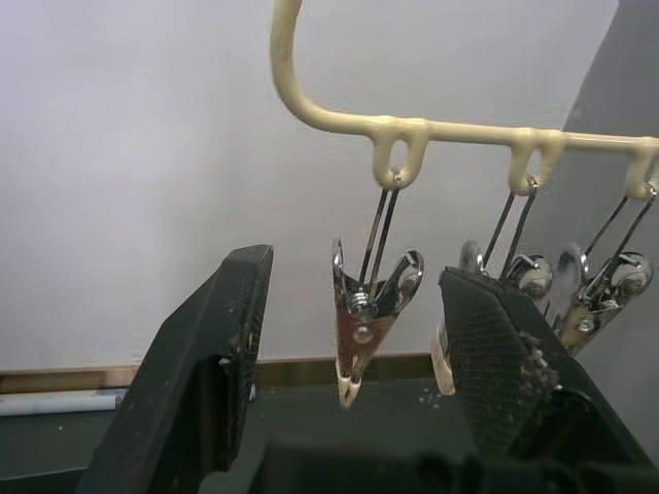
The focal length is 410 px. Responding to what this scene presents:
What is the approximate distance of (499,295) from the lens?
3.17 inches

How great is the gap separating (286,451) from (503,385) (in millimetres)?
41

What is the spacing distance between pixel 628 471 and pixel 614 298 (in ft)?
0.741

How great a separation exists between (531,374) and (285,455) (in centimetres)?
4.2

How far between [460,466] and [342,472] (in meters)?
0.016

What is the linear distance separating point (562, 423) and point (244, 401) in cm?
5.3

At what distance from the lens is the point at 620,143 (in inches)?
7.70

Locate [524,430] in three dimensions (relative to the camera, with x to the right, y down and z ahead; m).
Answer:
(0.033, 0.030, 0.067)

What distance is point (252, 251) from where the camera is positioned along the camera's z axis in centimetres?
9.3

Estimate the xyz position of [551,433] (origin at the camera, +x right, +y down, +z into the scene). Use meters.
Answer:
(0.036, 0.030, 0.065)

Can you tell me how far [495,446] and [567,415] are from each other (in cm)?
1.4

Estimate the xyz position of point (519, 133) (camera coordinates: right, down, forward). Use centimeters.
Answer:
(8.4, -5.2, 17.7)

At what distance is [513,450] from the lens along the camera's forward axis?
0.223 feet

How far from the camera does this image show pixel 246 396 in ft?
0.236

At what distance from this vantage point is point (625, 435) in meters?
0.062

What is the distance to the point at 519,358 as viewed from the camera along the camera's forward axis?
2.71 inches

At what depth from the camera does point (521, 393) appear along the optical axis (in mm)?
68

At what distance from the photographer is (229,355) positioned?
0.208 ft
